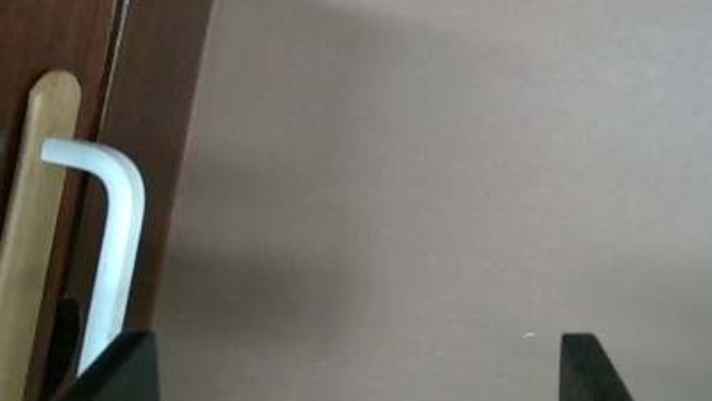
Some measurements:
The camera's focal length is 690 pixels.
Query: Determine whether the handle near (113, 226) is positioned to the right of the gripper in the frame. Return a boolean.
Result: false
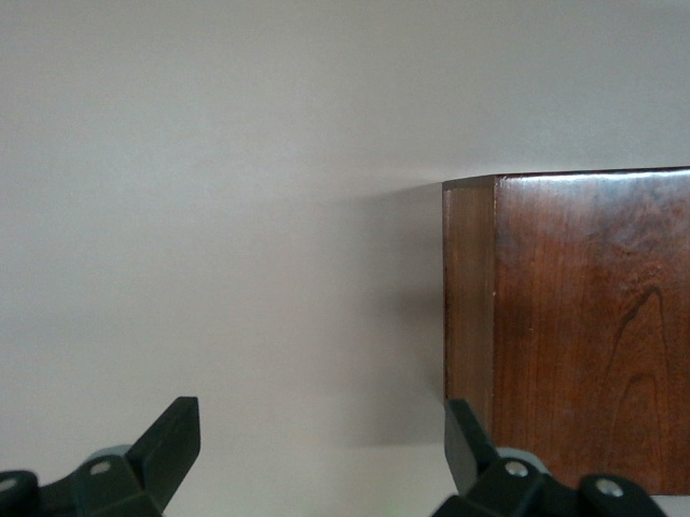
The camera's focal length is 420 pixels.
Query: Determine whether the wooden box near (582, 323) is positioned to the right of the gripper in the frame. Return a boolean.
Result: true
